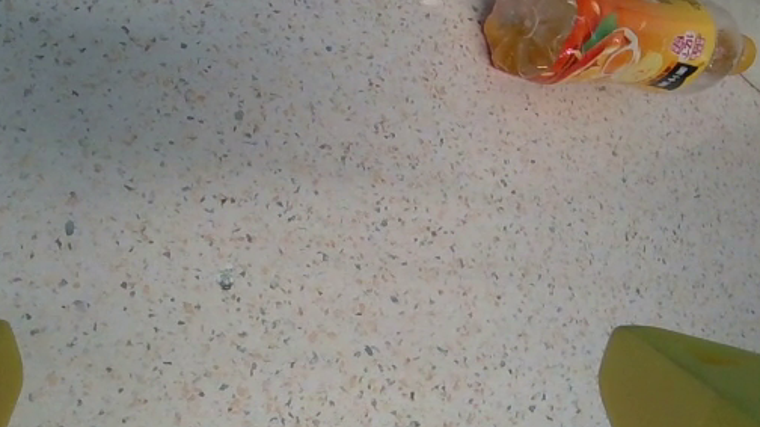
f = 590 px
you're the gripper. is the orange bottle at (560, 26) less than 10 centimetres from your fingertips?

No.

